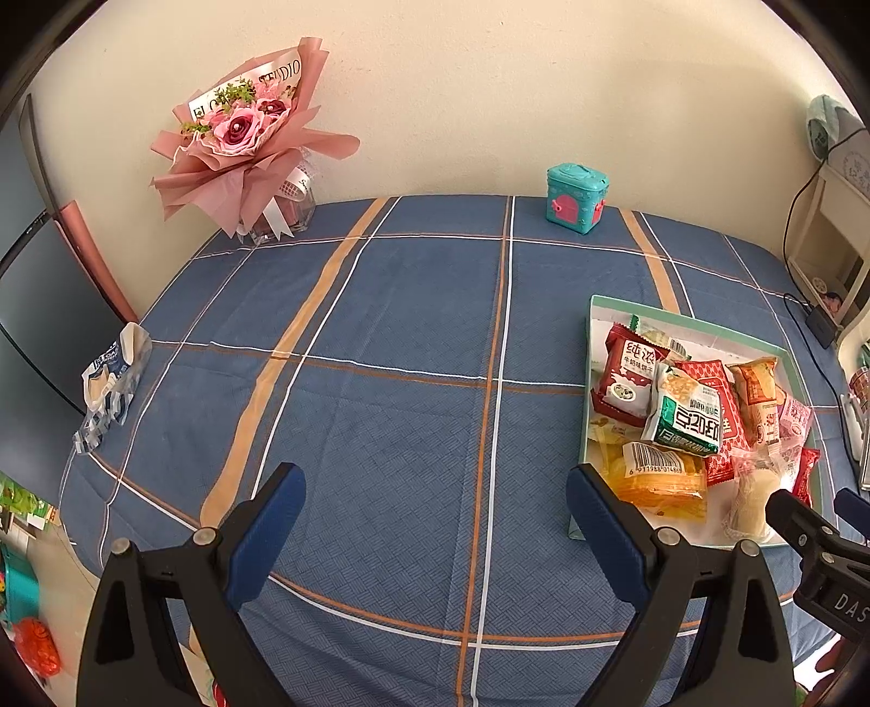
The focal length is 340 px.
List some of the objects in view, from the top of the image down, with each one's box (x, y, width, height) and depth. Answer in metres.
pink flower bouquet: [151, 38, 208, 202]; 0.309 m
teal bin: [546, 163, 63, 71]; 0.377 m
red snack packet: [592, 323, 78, 104]; 0.218 m
green white snack packet: [641, 361, 81, 95]; 0.182 m
yellow bread package: [600, 442, 107, 78]; 0.173 m

